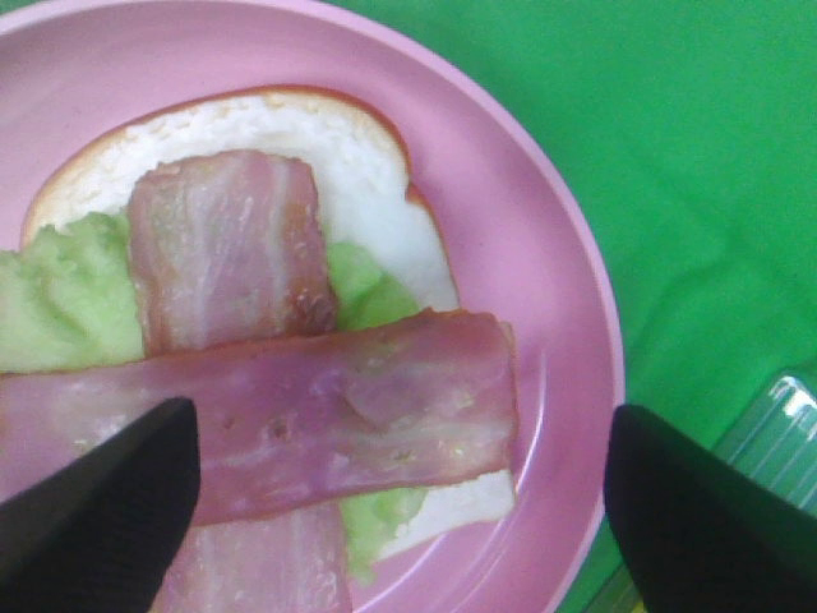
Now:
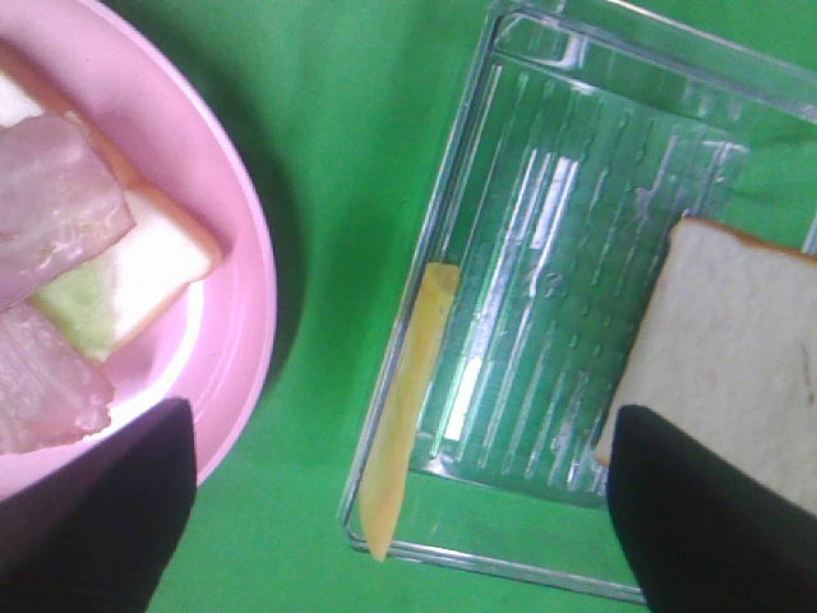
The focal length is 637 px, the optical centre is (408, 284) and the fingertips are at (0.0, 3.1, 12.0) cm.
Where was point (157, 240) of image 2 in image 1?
[492, 486]
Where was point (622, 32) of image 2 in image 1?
out of view
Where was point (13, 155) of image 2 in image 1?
[430, 346]
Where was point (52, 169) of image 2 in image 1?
[460, 376]
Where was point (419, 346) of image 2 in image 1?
out of view
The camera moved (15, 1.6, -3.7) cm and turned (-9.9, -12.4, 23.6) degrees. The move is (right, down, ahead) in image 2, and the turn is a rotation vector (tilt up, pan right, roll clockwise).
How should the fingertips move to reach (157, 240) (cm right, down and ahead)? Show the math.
Same point in image 1: (492, 486)
Lens distortion: small
Without the rotation = (492, 486) rotated by (9.9, 12.4, -23.6) degrees = (685, 302)
Shift in x = 685 - 157 = 528 px
Pixels from centre = 685 - 408 = 277 px
Depth = (focal length * move right - pixels from centre * move ahead) / shift = (637 * 15 - 277 * (-3.7)) / 528 = (9555 - (-1024.9)) / 528 = 10579.9 / 528 = 20.0 cm
Right of the camera = (x - centre x) * depth / focal length = (157 - 408) * 20.0 / 637 = -7.9 cm
Down from the camera = (y - centre y) * depth / focal length = (240 - 284) * 20.0 / 637 = -1.4 cm
From the fingertips = (right, down, depth) - fingertips = (-7.9, -1.4, 20.0) - (0.0, 3.1, 12.0) = (-7.9, -4.5, 8.0) cm
Is that point where the fingertips would close? no
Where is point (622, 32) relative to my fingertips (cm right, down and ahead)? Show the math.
Same point in image 1: out of view, so can't triangulate
Depth: about 22.9 cm
Right of the camera: about 7.6 cm
Down from the camera: about -8.9 cm
From the fingertips = (right, down, depth) - fingertips = (7.6, -8.9, 22.9) - (0.0, 3.1, 12.0) = (7.6, -12.0, 10.9) cm
Is that point where the fingertips would close? no
